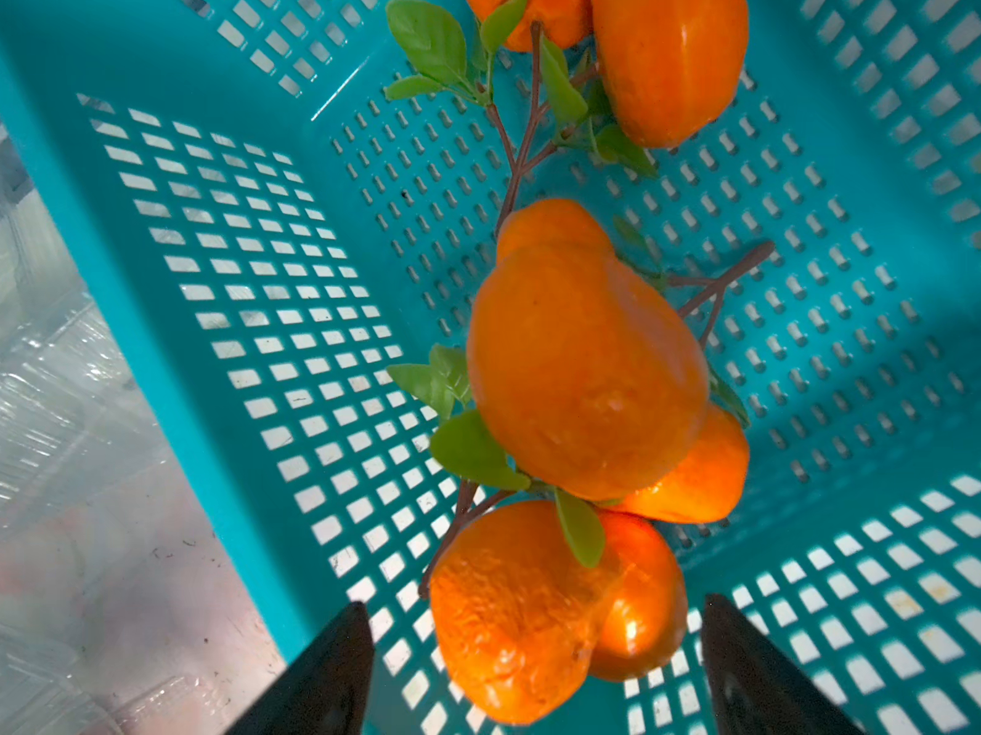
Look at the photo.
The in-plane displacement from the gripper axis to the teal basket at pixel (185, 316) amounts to 0.11 m left and 0.05 m up.
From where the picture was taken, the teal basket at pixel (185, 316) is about 0.13 m away.
